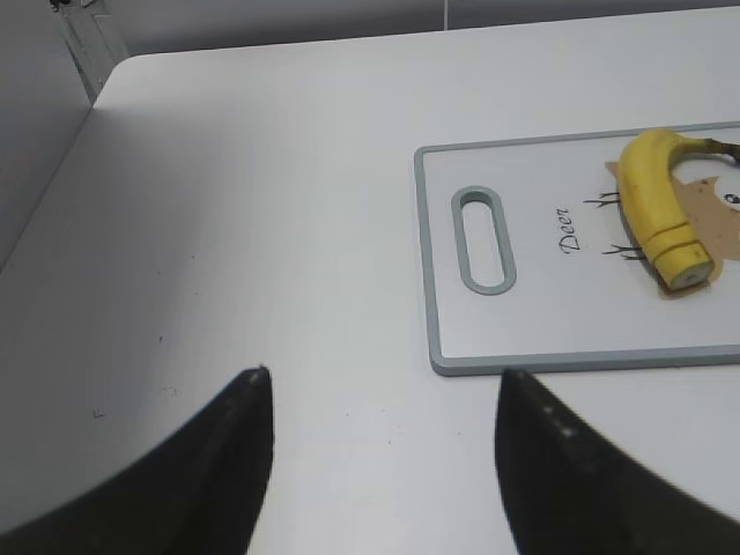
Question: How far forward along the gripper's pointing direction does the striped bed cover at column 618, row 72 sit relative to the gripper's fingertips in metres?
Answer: I'd need a view that shows the striped bed cover, and this one doesn't.

